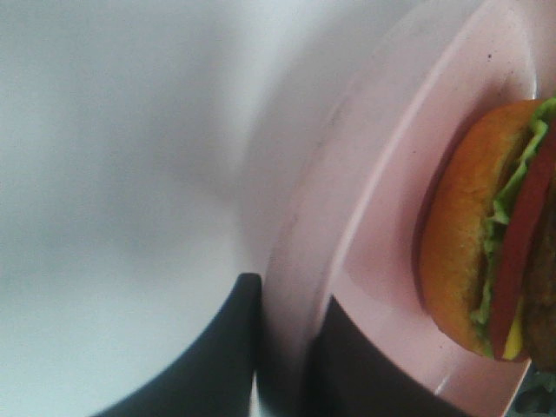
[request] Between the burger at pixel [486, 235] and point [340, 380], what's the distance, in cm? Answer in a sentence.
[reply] A string stretched from the burger at pixel [486, 235] to point [340, 380] would measure 8.7 cm.
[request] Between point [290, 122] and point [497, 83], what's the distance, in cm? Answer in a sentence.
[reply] A string stretched from point [290, 122] to point [497, 83] would measure 7.0 cm.
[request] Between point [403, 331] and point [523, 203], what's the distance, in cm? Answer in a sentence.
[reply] A string stretched from point [403, 331] to point [523, 203] would measure 6.0 cm.
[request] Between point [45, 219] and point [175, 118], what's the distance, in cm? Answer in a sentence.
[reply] A string stretched from point [45, 219] to point [175, 118] would measure 4.5 cm.
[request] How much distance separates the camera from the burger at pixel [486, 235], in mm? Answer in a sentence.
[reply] The burger at pixel [486, 235] appears at a camera distance of 135 mm.
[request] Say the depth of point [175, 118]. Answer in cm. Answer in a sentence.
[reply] Point [175, 118] appears at a camera distance of 13.2 cm.
